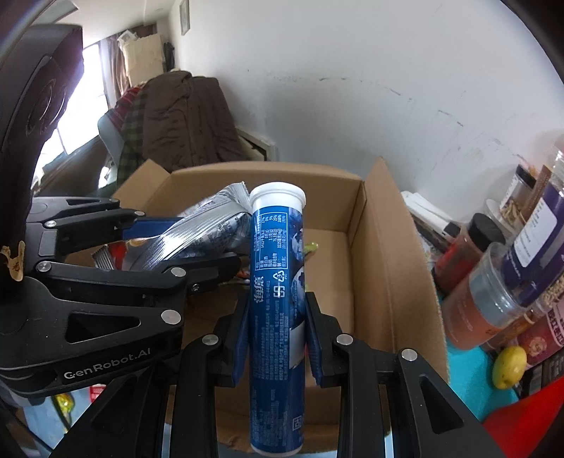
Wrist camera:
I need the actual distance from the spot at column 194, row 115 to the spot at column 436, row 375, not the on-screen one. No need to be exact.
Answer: 792 millimeters
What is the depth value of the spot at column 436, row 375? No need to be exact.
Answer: 49 millimeters
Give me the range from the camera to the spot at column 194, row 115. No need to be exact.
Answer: 598 millimeters
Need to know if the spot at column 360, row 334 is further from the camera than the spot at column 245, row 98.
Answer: Nope
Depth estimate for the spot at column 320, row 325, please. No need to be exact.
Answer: 85 millimeters
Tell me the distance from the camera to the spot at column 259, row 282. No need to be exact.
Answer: 98 millimeters
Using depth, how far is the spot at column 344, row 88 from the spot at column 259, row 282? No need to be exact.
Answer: 490 millimeters
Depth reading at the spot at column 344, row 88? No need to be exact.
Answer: 386 millimeters
